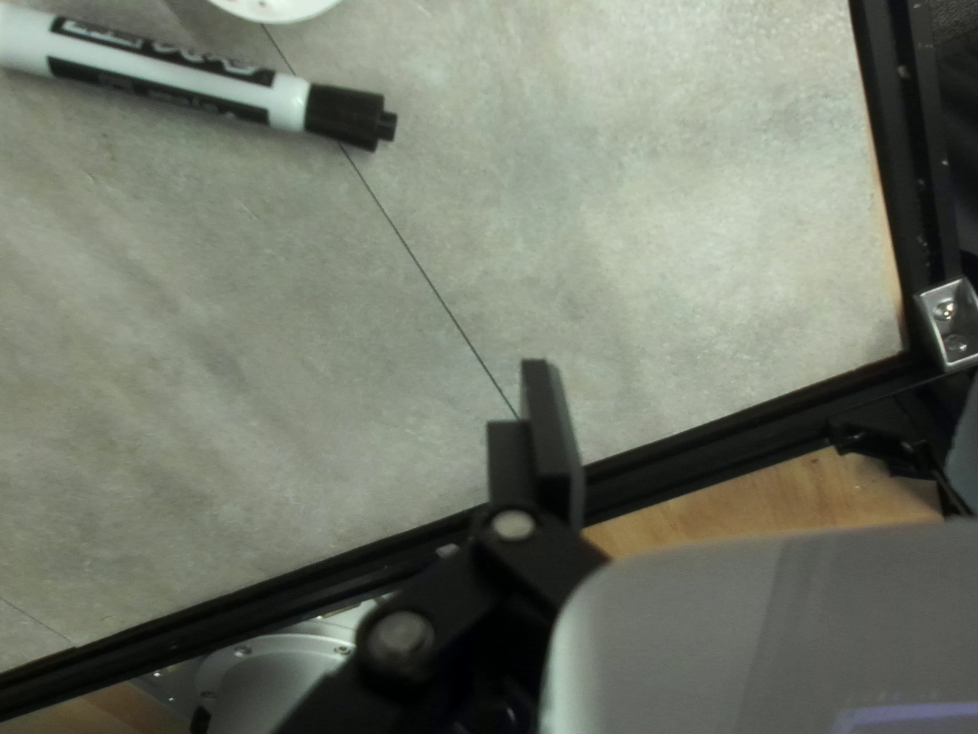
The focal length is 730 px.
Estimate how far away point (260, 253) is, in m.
0.258
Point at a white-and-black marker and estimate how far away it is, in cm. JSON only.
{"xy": [35, 41], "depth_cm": 19.9}
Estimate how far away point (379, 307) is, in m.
0.275
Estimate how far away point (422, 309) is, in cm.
27.6
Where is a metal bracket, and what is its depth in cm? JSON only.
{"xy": [949, 306], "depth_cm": 28.3}
